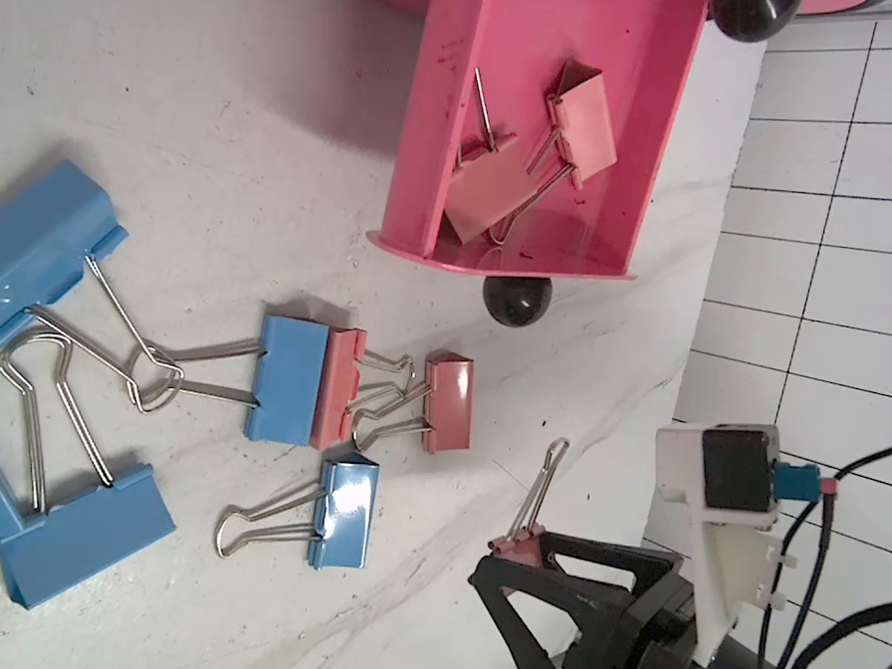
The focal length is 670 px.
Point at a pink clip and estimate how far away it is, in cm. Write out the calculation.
Position in the image: (344, 355)
Edges: (328, 448), (349, 329)
Size in pixels = √((349 − 328)² + (448 − 329)²) = 121 px
True size ≈ 5.4 cm
Depth = focal length × true size ÷ size in pixels = 670 × 5.4 ÷ 121 = 29.9 cm
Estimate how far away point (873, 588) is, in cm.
70.5
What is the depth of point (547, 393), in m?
0.517
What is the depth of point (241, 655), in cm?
31.7
